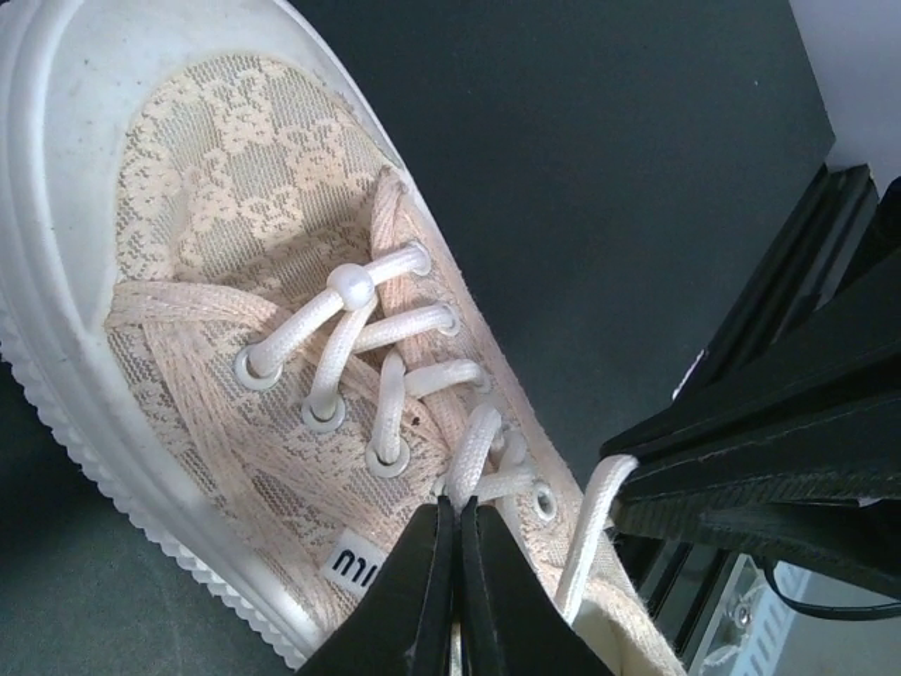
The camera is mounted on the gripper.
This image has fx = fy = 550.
(1) With y measured upward from the image's bottom edge, is the y of the small white tag at (355,562) less than the y of the shoe?
Solution: yes
(2) If a tool sits on the left side of the shoe in the camera's view and pushes it sideways, will the shoe move away from the gripper?
Solution: no
